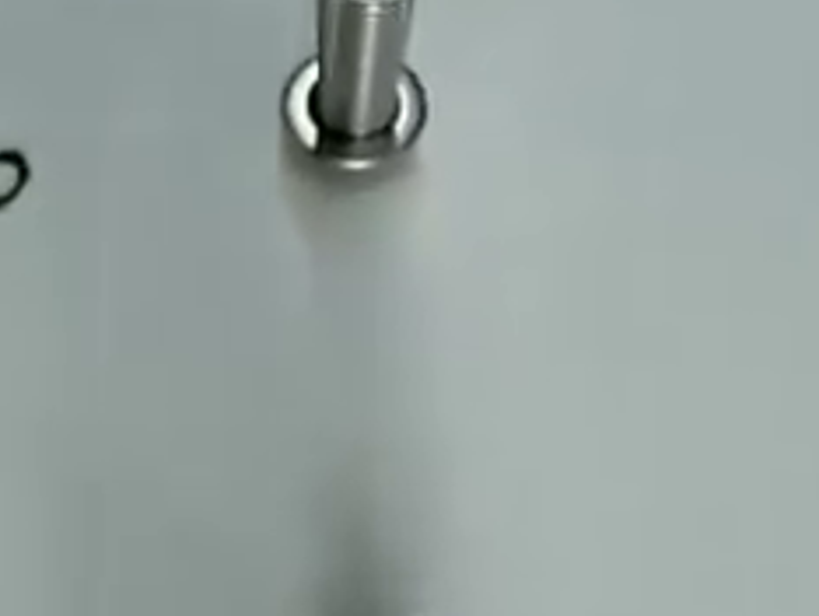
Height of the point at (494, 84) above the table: 0.0cm
